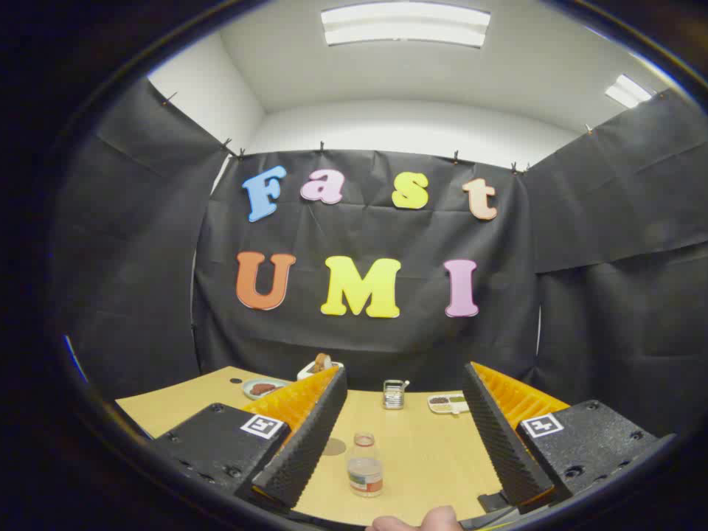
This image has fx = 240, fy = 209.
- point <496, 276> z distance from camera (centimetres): 99.3
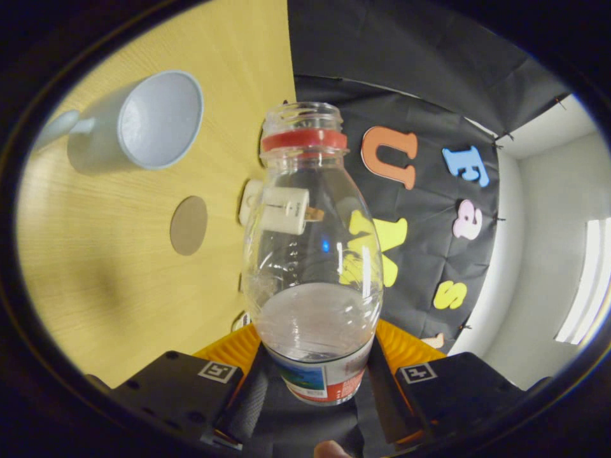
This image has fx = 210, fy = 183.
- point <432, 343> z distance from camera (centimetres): 95.0
